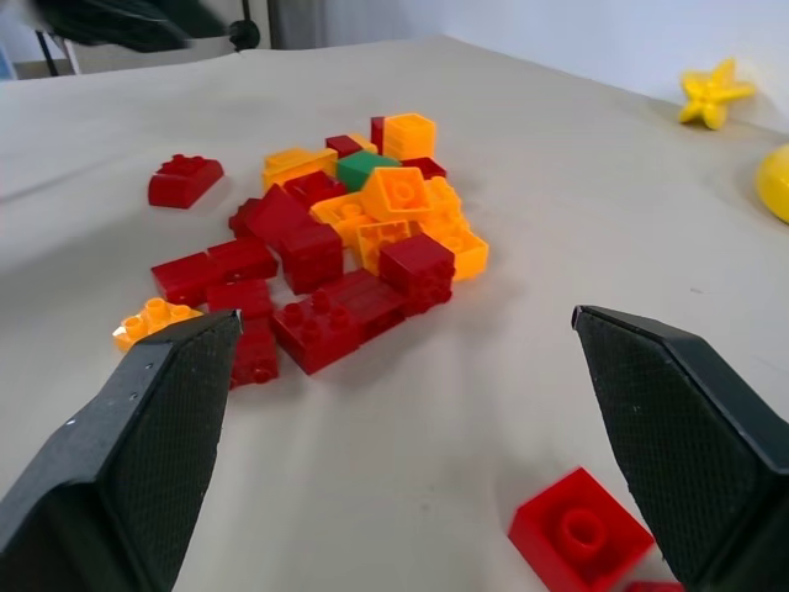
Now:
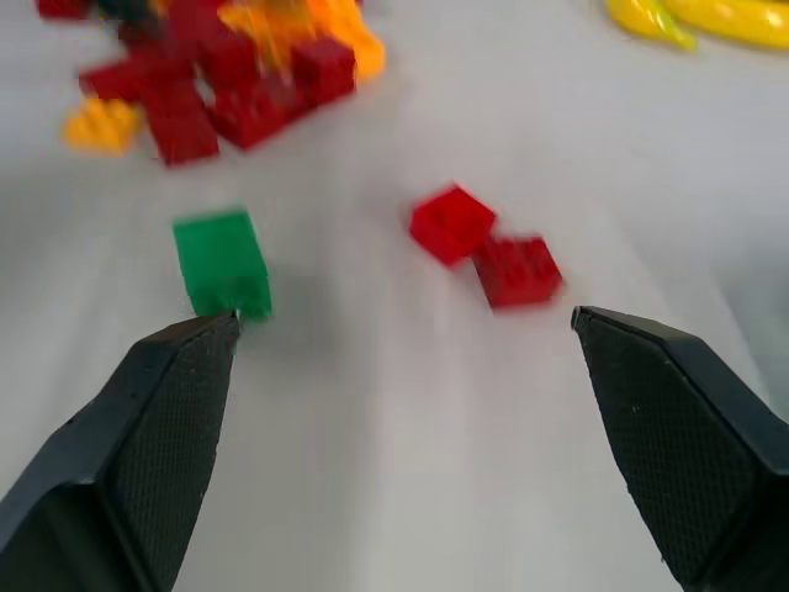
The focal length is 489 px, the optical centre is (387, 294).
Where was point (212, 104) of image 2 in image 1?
[283, 311]
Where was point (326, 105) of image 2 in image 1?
[415, 313]
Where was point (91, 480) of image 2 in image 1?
on the gripper
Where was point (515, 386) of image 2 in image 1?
out of view
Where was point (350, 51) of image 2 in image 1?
[449, 253]
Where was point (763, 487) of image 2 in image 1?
on the gripper
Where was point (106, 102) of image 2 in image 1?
[171, 301]
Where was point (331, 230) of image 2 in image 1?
[401, 509]
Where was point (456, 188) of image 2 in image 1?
[585, 471]
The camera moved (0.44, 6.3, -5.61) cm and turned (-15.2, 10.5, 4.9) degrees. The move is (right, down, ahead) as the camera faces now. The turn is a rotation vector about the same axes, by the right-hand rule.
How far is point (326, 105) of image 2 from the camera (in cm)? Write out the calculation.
In image 1: (415, 313)
Lens distortion: small
Without the rotation = (415, 313) rotated by (15.2, -10.5, -4.9) degrees = (320, 182)
Disparity in y = 182 - 105 = 77 px
Pixels from centre = 182 - 294 = -112 px
Depth = (focal length * move down - pixels from centre * move ahead) / disparity = (489 * 6.3 - (-112) * (-5.61)) / 77 = (3080.7 - 628.32) / 77 = 2452.38 / 77 = 31.8 cm
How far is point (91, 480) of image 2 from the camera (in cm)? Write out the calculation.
In image 1: it moves with the camera, so can't triangulate
Depth by eye: about 5.4 cm
